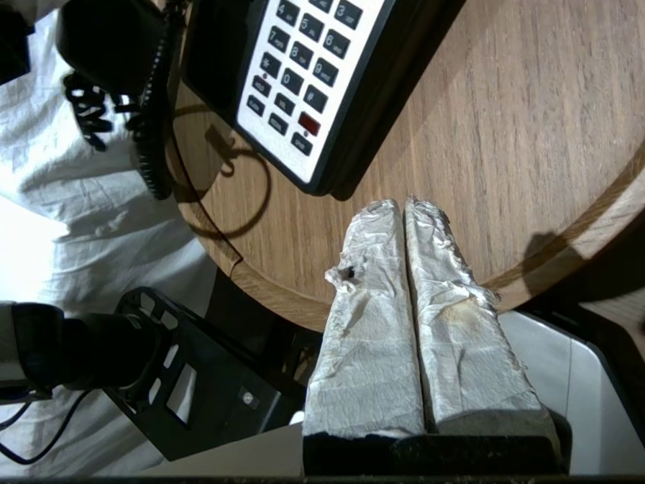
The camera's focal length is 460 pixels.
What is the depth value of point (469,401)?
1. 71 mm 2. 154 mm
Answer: 1
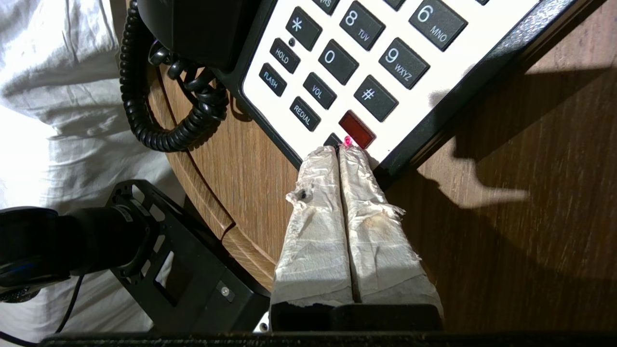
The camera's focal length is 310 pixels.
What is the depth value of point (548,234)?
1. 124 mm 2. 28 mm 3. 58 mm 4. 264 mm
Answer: 1
